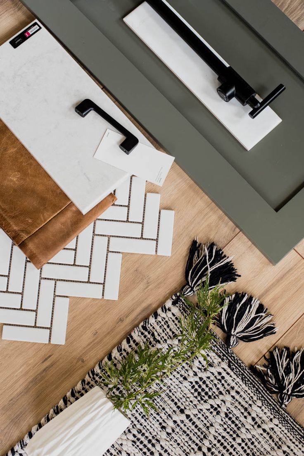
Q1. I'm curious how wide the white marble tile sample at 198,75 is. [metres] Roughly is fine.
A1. 0.07

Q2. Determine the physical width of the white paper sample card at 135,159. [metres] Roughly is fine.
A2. 0.05

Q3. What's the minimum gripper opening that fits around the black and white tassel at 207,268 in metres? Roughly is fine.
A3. 0.08

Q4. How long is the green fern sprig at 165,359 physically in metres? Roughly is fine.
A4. 0.26

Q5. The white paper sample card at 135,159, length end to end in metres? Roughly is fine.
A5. 0.12

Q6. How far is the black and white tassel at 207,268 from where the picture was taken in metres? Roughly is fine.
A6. 1.02

